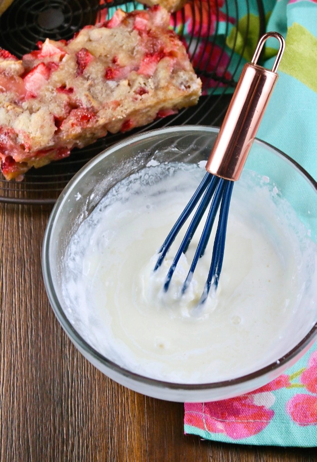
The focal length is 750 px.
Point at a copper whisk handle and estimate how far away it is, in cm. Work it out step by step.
Pixel: (245, 115)
Opposite edges: (219, 176), (275, 32)
Apparent size = sqrt((275 - 219)**2 + (176 - 32)**2) = 155 px
Physical size ~ 8.5 cm
Distance = focal length * physical size / apparent size = 750 * 8.5 / 155 = 41.1 cm
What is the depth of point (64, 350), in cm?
53.9
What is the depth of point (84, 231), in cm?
51.9
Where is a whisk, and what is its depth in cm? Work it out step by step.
Pixel: (224, 168)
Opposite edges: (182, 292), (274, 32)
Apparent size = sqrt((274 - 182)**2 + (292 - 32)**2) = 276 px
Physical size ~ 15.5 cm
Distance = focal length * physical size / apparent size = 750 * 15.5 / 276 = 42.1 cm
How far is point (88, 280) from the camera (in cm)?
50.9
